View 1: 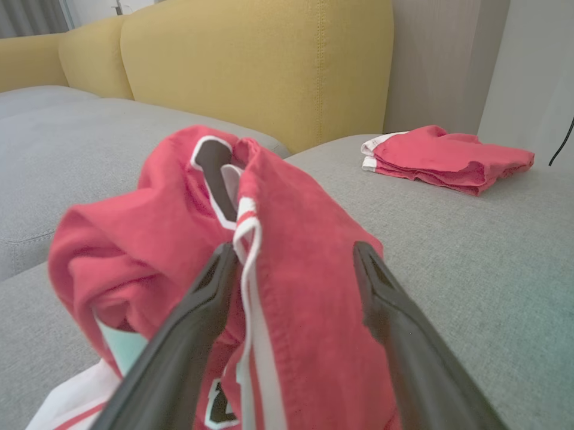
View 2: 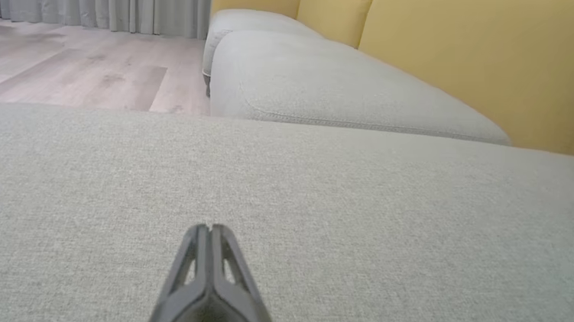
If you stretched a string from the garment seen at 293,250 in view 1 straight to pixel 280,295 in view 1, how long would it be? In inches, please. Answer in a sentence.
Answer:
The 3D distance between the garment seen at 293,250 in view 1 and pixel 280,295 in view 1 comes to 0.7 in.
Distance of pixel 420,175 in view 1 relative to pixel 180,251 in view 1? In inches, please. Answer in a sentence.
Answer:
The segment joining pixel 180,251 in view 1 and pixel 420,175 in view 1 has a length of 12.4 in.
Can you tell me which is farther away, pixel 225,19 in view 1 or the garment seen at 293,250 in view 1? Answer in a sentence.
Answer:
Comparing how far pixel 225,19 in view 1 and the garment seen at 293,250 in view 1 are from the camera, the farther is pixel 225,19 in view 1.
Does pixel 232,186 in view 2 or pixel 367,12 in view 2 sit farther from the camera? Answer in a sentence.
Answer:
From the camera's viewpoint, the farther of pixel 232,186 in view 2 and pixel 367,12 in view 2 is pixel 367,12 in view 2.
